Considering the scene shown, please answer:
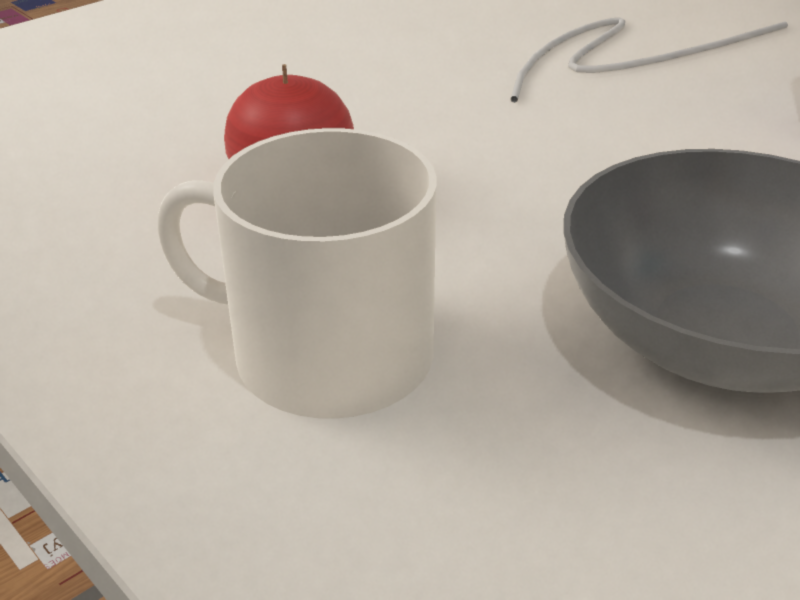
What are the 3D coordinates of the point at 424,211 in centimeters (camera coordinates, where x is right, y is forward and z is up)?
(1.0, 40.1, 3.5)

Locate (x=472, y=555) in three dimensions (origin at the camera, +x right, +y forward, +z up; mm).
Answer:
(27, 376, -94)

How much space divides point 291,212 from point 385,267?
9.1cm

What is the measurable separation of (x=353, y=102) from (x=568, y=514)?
0.371 meters

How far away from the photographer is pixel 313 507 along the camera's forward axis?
39.5 centimetres

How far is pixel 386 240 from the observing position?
0.389m

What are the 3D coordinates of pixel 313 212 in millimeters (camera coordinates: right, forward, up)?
(-40, 475, 41)

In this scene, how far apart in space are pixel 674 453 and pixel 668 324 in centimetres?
5.7

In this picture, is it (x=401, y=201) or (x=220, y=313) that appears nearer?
(x=401, y=201)

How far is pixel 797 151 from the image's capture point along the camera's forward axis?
24.45 inches

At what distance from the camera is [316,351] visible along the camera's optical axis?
16.24 inches

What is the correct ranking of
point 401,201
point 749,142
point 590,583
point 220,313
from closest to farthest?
1. point 590,583
2. point 401,201
3. point 220,313
4. point 749,142

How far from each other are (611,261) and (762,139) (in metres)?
0.202

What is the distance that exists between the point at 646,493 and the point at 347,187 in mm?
189

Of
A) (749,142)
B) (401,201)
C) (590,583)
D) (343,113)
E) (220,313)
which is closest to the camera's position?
(590,583)

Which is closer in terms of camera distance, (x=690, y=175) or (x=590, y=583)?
(x=590, y=583)

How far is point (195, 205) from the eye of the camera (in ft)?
1.886

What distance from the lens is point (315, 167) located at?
1.512 feet

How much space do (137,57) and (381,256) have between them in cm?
42.5

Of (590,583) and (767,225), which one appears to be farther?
(767,225)

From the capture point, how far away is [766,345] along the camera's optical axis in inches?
18.34

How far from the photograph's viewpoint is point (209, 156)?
62.1cm

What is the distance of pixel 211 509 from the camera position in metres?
0.394
